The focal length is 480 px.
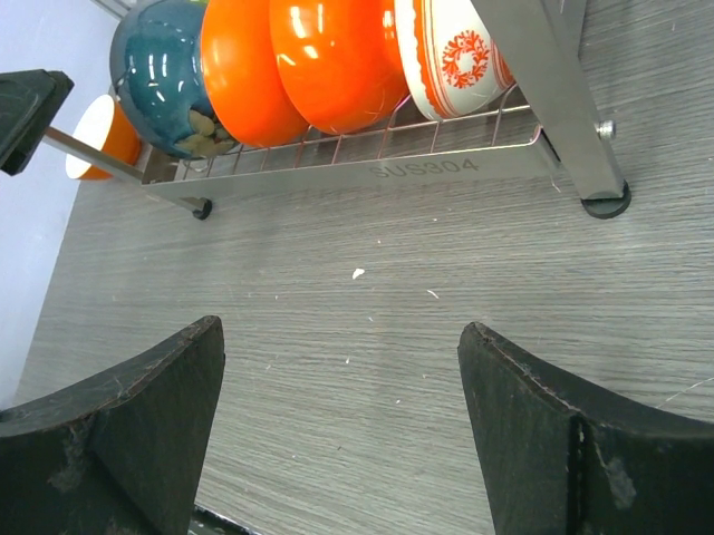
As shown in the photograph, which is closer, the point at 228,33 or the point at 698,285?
the point at 698,285

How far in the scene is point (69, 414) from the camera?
0.243 feet

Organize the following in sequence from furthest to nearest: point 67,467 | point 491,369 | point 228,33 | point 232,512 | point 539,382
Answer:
point 232,512 → point 228,33 → point 491,369 → point 539,382 → point 67,467

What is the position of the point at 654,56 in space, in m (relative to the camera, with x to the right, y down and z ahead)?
(0.161, -0.115, 0.262)

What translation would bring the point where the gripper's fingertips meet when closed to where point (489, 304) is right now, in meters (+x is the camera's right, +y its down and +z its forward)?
(0.082, 0.002, 0.131)

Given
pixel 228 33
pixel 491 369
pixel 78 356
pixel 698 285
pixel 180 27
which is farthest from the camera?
pixel 78 356

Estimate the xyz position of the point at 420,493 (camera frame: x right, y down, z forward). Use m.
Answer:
(0.036, 0.129, 0.273)

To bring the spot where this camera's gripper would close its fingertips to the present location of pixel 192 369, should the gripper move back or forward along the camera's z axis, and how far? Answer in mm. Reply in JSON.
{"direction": "back", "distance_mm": 30}

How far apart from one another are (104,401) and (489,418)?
86 millimetres

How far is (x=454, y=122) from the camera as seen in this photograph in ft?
1.091

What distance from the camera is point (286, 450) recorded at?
1.122ft

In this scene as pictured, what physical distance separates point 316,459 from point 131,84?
28.8 cm

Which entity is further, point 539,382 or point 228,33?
point 228,33

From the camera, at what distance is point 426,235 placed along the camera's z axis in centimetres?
32.0

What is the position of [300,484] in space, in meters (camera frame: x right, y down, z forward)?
(-0.038, 0.148, 0.325)

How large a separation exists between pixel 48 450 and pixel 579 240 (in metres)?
0.257

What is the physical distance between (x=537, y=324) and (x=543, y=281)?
0.080ft

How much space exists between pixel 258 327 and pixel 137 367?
300 mm

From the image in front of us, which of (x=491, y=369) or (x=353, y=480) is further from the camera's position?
(x=353, y=480)

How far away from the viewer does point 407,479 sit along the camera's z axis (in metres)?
0.280

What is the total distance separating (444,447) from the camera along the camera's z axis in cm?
27.2

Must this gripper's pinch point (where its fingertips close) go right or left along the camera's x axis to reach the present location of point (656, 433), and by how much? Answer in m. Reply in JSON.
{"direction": "right", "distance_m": 0.044}

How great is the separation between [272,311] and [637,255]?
26.0 centimetres

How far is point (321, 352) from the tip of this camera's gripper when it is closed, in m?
0.204

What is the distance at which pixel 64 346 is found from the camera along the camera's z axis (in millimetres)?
617

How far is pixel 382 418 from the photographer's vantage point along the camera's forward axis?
30.2cm

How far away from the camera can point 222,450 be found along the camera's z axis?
0.381m
